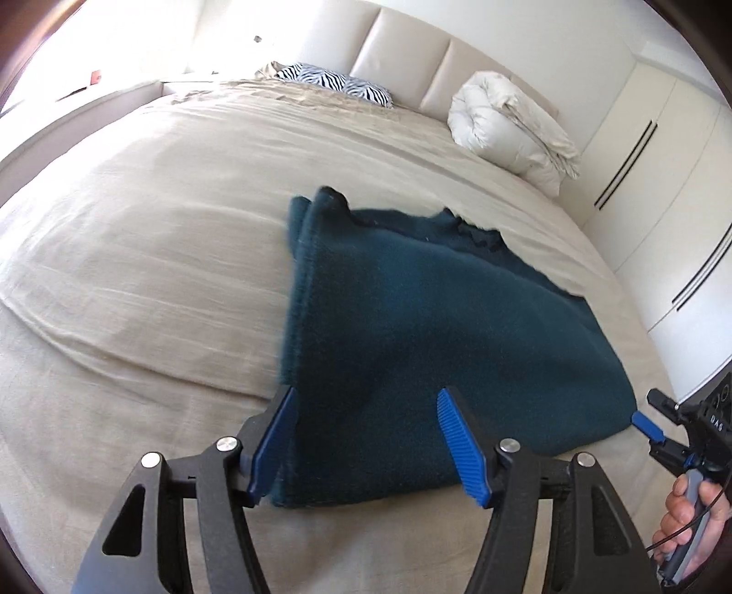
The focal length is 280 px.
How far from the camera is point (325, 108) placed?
66.7cm

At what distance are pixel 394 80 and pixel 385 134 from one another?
0.963m

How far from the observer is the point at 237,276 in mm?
170

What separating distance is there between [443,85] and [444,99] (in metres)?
0.096

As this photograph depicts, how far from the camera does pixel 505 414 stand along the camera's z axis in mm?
182

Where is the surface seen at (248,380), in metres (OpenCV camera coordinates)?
(-0.061, 0.034, 0.132)

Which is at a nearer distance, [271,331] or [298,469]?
[298,469]

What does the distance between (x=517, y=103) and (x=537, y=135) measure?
0.183m

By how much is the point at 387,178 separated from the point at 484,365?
1.018 ft

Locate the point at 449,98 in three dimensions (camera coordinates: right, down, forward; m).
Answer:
(0.491, -1.270, 1.226)

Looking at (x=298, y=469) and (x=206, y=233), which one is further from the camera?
(x=206, y=233)

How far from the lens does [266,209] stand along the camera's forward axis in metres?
0.227

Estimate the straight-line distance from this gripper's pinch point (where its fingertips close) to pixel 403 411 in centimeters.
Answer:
4.0

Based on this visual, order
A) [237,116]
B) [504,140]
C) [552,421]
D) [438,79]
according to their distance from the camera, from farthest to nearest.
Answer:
[438,79] > [504,140] > [237,116] > [552,421]

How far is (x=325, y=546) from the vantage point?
9.5 cm

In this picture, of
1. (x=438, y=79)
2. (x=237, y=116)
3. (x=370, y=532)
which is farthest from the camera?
(x=438, y=79)

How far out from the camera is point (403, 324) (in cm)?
18.6

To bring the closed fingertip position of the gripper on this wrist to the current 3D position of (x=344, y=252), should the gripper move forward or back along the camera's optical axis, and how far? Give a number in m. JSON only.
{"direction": "forward", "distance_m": 0.073}

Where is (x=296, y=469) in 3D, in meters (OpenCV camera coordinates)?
(-0.033, 0.072, 0.113)

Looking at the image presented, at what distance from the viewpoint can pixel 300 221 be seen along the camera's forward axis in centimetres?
21.5

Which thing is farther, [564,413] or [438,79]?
[438,79]

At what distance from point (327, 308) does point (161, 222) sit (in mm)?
155

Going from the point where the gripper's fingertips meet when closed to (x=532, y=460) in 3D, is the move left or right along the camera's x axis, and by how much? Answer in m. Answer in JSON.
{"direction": "right", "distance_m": 0.048}

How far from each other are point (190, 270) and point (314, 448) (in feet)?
0.443

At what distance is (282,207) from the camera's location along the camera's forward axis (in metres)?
0.236

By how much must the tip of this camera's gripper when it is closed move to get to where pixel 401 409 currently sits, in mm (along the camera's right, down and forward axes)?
(21, 21, 25)

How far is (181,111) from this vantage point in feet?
1.098
